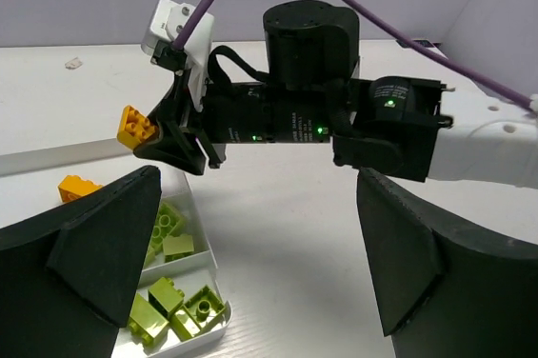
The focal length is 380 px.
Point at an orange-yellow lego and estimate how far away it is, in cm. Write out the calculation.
Position in the image: (136, 129)
Opposite edges: (120, 142), (144, 116)
Apparent size = √((144 − 120)² + (142 − 116)²) = 35 px
Actual size ≈ 3.4 cm
Depth = focal length × actual size ÷ apparent size = 380 × 3.4 ÷ 35 = 36.9 cm
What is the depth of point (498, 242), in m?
0.075
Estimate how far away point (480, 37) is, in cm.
90.9
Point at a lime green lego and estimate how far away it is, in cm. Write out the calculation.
Position in the image: (147, 324)
Opposite edges: (132, 333), (155, 309)
Apparent size = √((155 − 132)² + (333 − 309)²) = 33 px
Actual size ≈ 3.0 cm
Depth = focal length × actual size ÷ apparent size = 380 × 3.0 ÷ 33 = 34.5 cm
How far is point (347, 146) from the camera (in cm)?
29.0
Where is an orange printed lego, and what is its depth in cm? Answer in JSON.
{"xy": [72, 187], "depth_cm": 42.2}
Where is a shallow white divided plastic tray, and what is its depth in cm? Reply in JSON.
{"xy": [28, 193], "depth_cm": 43.7}
